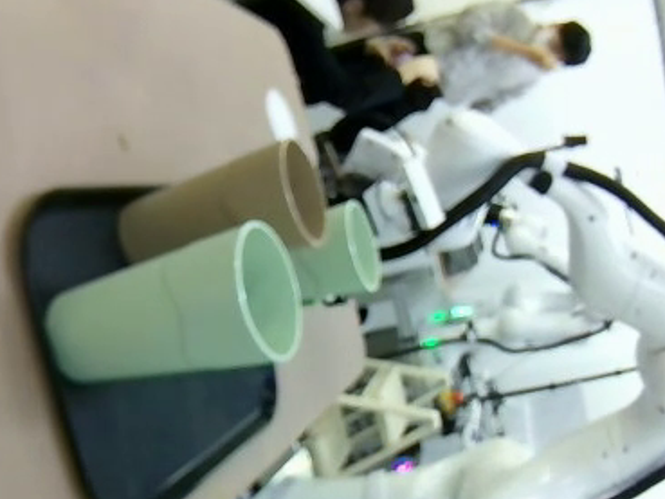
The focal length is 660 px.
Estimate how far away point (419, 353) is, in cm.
225.9
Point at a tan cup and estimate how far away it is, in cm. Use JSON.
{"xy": [271, 184], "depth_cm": 46.9}
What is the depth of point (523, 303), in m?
2.40
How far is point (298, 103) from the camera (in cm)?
105.7
